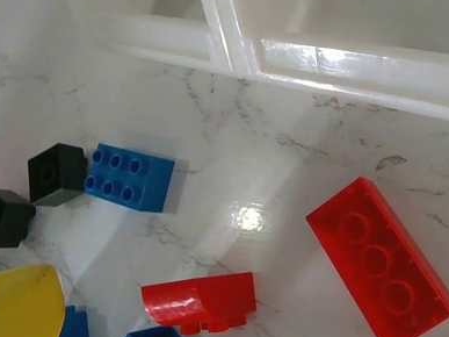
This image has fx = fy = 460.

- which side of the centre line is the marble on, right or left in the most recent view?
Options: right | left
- left
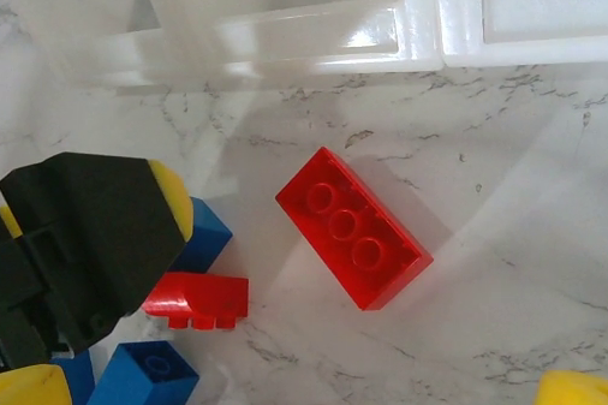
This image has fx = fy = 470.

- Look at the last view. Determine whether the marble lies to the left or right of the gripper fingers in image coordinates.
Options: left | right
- right
